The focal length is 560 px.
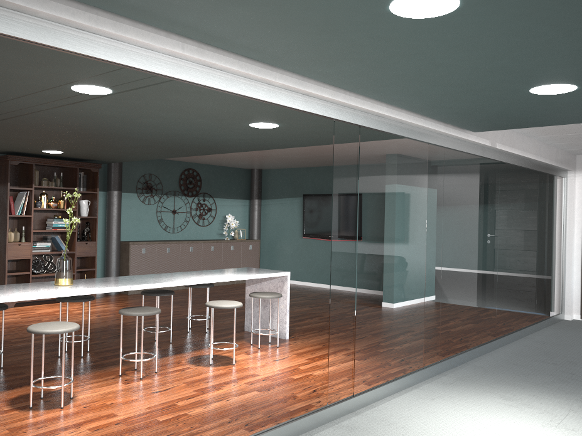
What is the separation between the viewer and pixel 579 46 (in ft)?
7.98

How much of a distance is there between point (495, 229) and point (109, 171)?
5792 millimetres

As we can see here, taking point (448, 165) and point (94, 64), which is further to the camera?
point (448, 165)

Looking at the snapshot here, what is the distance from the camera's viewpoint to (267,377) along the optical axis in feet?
14.3

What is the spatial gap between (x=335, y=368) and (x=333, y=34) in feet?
6.90

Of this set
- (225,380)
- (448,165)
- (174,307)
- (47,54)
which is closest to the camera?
(47,54)

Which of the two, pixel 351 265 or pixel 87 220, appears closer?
pixel 351 265

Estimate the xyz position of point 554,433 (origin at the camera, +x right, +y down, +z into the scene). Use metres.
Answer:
(1.59, 1.30, 3.39)

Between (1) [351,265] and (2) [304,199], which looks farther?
(2) [304,199]

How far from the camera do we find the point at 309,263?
10412 millimetres

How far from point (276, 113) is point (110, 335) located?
3089mm

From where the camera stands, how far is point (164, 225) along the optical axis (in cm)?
962

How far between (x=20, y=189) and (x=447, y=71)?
20.2 feet

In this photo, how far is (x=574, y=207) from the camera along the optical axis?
7.48m

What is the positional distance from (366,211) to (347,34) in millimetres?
1627

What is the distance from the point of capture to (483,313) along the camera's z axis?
5.35 meters

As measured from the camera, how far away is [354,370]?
3688 mm

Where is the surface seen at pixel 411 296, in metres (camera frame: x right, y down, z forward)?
(0.92, 0.60, 4.26)

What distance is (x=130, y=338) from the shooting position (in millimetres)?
5610

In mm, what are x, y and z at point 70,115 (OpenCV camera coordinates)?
(-1768, -819, 4417)

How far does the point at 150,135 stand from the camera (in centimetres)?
540

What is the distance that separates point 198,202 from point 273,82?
744 cm

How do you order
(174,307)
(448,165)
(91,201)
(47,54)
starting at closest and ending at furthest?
(47,54) → (448,165) → (174,307) → (91,201)
